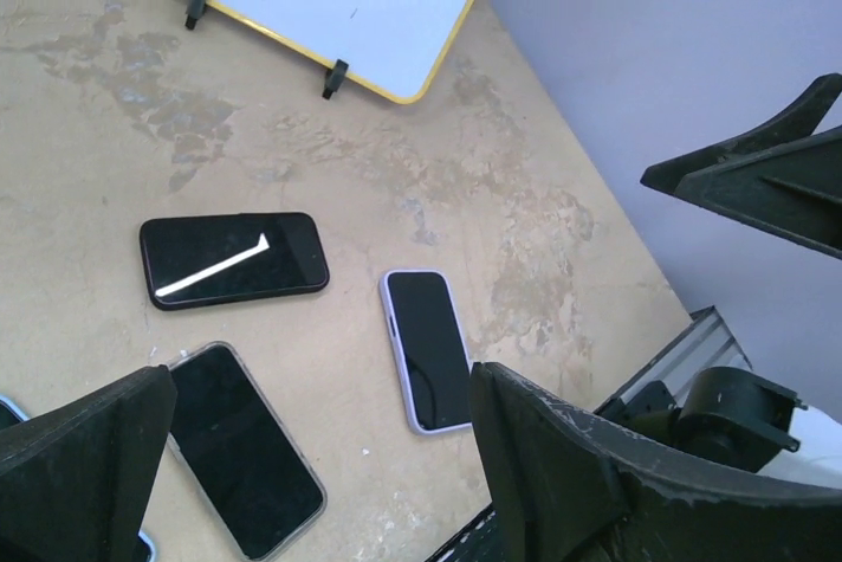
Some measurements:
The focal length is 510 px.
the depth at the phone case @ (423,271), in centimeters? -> 49.8
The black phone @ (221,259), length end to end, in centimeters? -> 14.9
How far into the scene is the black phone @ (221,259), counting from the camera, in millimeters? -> 408
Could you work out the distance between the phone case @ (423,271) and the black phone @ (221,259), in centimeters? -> 19.7
